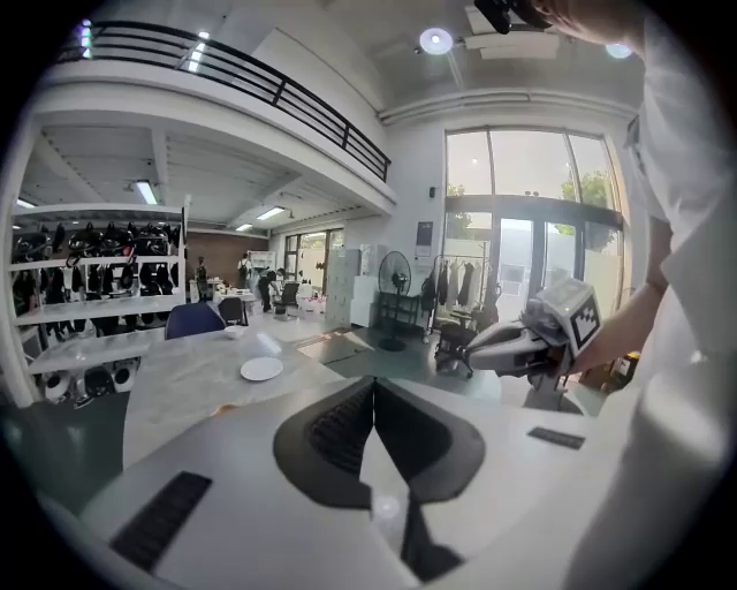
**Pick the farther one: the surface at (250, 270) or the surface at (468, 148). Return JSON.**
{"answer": "surface at (250, 270)"}

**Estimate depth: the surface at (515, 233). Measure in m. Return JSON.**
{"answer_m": 2.56}

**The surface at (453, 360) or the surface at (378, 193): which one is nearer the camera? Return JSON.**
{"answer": "surface at (453, 360)"}

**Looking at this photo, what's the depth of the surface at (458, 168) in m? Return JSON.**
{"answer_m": 2.90}

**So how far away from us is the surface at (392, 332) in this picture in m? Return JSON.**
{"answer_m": 3.02}

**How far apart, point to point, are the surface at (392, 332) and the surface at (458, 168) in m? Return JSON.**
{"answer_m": 3.57}

